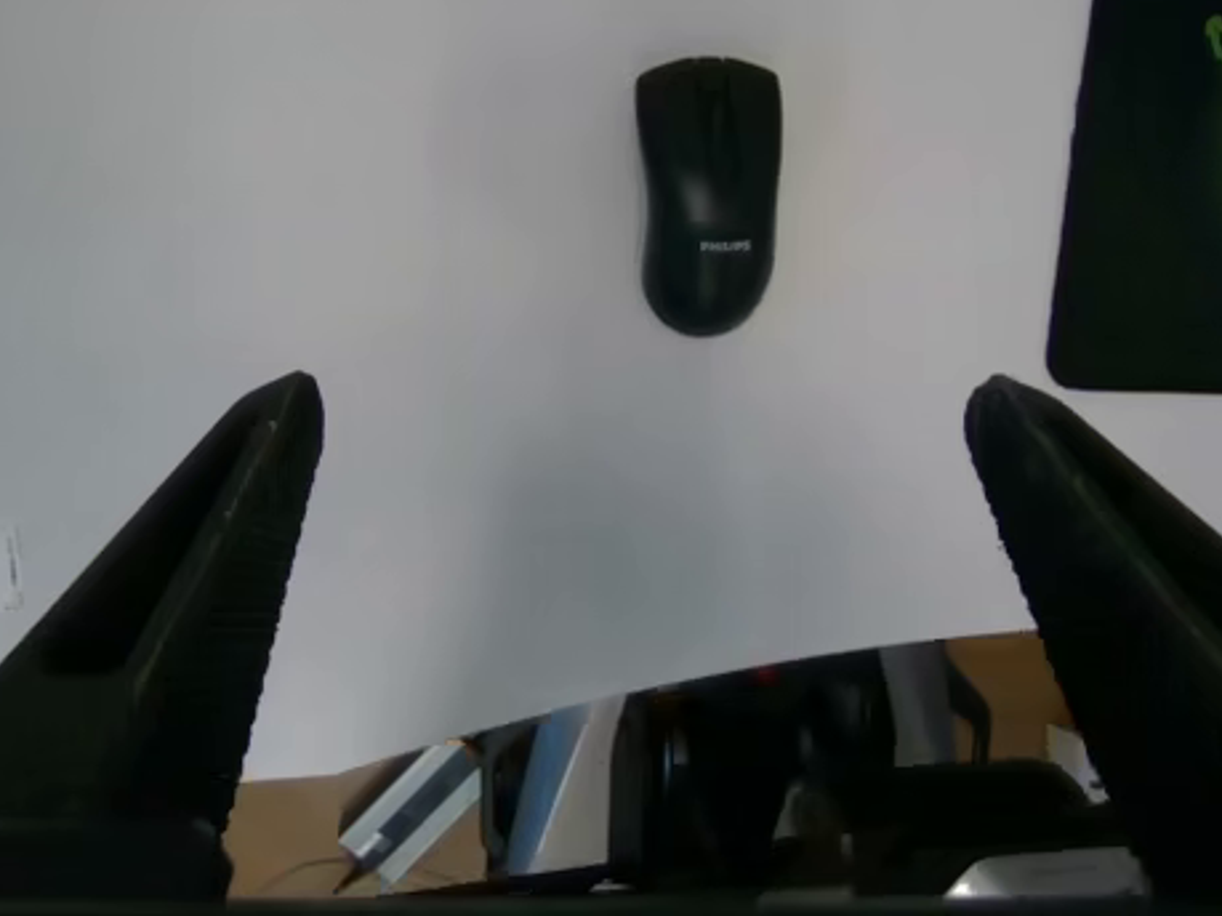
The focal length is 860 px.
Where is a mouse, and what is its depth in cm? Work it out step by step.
Position in the image: (709, 99)
Opposite edges: (709, 59), (709, 334)
Span in pixels = 334 - 59 = 275 px
True span ≈ 10.8 cm
Depth = focal length * true span / span in pixels = 860 * 10.8 / 275 = 33.8 cm
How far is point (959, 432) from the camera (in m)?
0.40
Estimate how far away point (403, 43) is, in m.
0.34
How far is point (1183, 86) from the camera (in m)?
0.39
